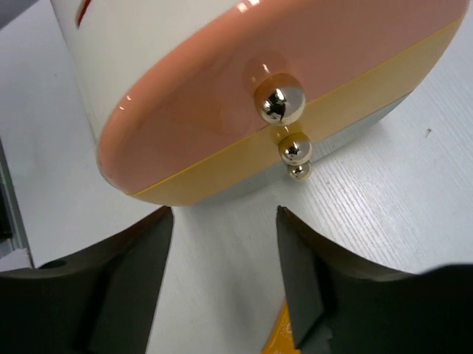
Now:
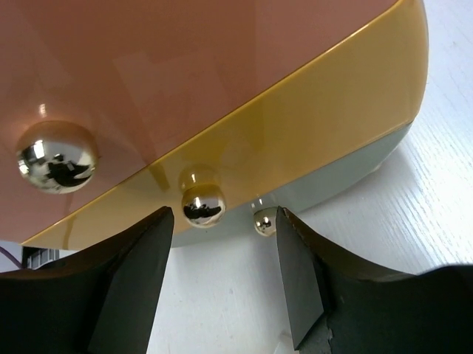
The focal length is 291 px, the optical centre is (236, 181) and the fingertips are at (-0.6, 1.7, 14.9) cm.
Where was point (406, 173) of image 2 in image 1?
[380, 136]
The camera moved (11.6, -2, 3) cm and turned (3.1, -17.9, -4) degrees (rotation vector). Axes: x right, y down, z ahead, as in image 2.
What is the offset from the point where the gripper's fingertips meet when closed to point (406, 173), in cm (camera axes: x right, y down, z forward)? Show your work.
Same point in image 1: (380, 136)
Lens distortion: small
Corrected for the turn = (380, 136) rotated by (-3.1, 17.9, 4) degrees = (521, 159)
Parallax in x = 521 − 406 = 115 px
Pixels from centre = 521 − 236 = 285 px
Depth = (focal length × move right − pixels from centre × move ahead) / parallax = (291 × 11.6 − 285 × 3) / 115 = (3375.6 − 855) / 115 = 2520.6 / 115 = 21.9 cm
Right of the camera = (x − centre x) × depth / focal length = (406 − 236) × 21.9 / 291 = 12.8 cm
Down from the camera = (y − centre y) × depth / focal length = (173 − 181) × 21.9 / 291 = -0.6 cm
From the fingertips = (right, down, depth) − fingertips = (12.8, -0.6, 21.9) − (-0.6, 1.7, 14.9) = (13.4, -2.3, 7.0) cm
Would the fingertips close on that exact spot? no
